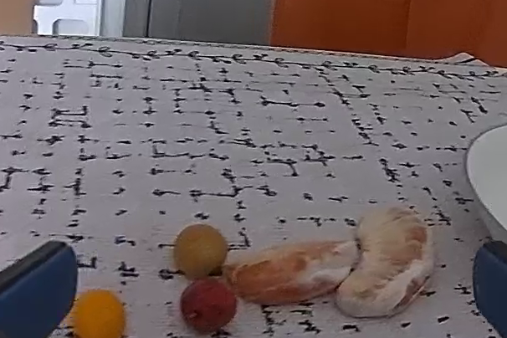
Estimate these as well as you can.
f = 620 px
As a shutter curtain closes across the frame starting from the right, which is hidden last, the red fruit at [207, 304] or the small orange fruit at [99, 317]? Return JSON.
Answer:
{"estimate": "the small orange fruit"}
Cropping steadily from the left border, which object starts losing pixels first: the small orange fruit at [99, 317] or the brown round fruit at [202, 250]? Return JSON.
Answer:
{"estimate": "the small orange fruit"}
